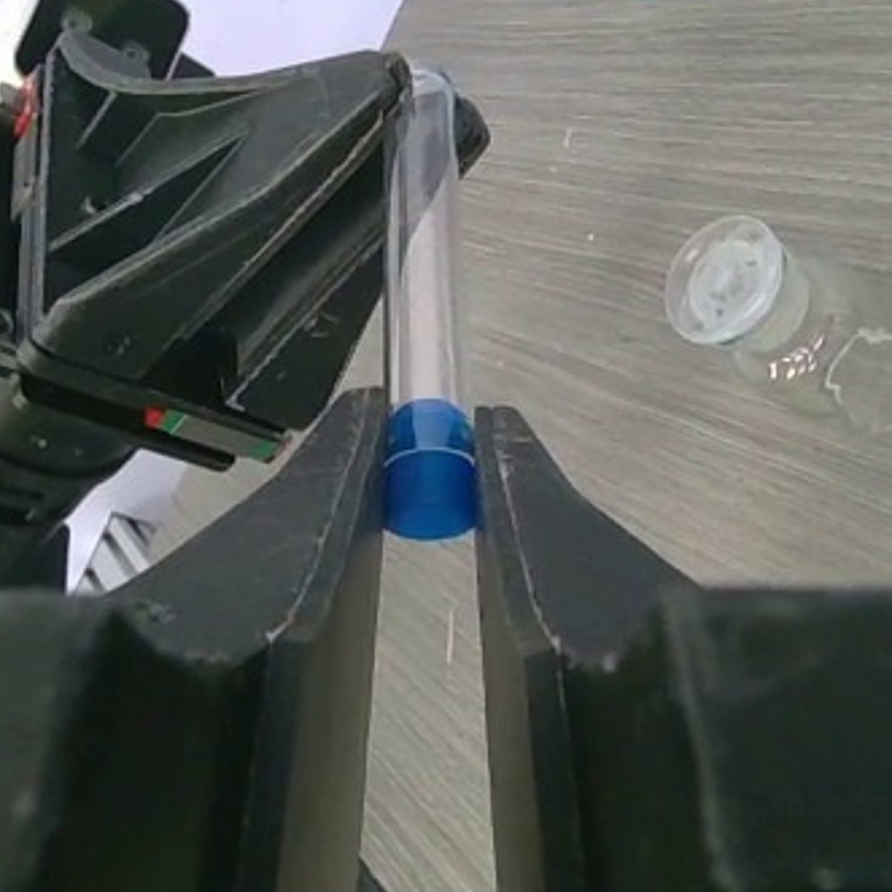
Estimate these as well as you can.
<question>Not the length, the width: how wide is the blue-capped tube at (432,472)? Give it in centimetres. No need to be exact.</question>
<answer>1 cm</answer>
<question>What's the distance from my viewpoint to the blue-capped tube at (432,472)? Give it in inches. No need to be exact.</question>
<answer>5 in</answer>
